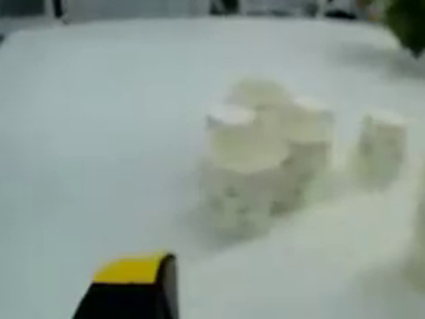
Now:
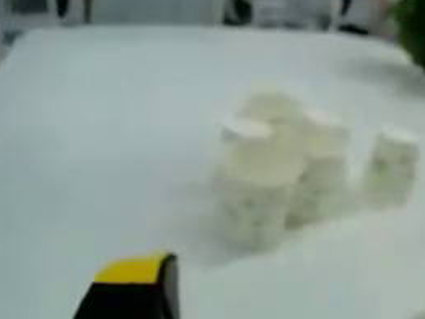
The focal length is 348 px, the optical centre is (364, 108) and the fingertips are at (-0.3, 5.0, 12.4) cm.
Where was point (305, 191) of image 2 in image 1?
[289, 176]
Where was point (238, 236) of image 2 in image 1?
[223, 225]
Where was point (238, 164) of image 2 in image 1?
[220, 152]
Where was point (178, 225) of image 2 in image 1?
[169, 218]
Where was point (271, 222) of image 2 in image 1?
[256, 209]
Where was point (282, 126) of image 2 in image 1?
[266, 112]
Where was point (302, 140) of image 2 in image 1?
[285, 125]
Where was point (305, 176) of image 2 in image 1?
[288, 161]
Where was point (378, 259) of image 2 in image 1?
[368, 243]
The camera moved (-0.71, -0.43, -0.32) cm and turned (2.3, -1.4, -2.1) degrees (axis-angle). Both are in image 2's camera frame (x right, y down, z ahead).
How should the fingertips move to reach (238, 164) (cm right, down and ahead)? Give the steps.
Match in image 1: (220, 152)
Lens distortion: noticeable, but triangulation still works here
With the camera's turn undone = (220, 152) rotated by (-2.3, 1.4, 2.1) degrees = (227, 161)
Parallax in x = 227 - 238 = -11 px
Pixels from centre = 227 - 364 = -137 px
Depth = (focal length * move right - pixels from centre * move ahead) / parallax = (348 * (-0.71) - (-137) * (-0.32)) / (-11) = (-247.08 - 43.84) / (-11) = -290.92 / (-11) = 26.4 cm
Right of the camera: about -10.1 cm
Down from the camera: about 4.5 cm
From the fingertips = (right, down, depth) - fingertips = (-10.1, 4.5, 26.4) - (-0.3, 5.0, 12.4) = (-9.8, -0.5, 14.0) cm
Between the fingers? no
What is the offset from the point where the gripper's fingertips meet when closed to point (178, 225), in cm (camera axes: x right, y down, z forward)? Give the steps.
Match in image 1: (169, 218)
Lens distortion: too large to triangulate
Depth: about 28.4 cm
Right of the camera: about -17.8 cm
Down from the camera: about 11.2 cm
From the fingertips = (right, down, depth) - fingertips = (-17.8, 11.2, 28.4) - (-0.3, 5.0, 12.4) = (-17.5, 6.2, 16.0) cm
Between the fingers? no
